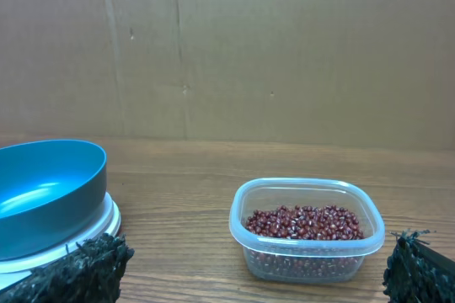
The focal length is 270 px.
Prompt: Is the bowl located at (50, 172) on the left or right of the gripper as seen in the photo?
Response: Left.

Prompt: Does the TCP fall short of the bowl located at (50, 172) after 100 mm along its heading?
Response: Yes.

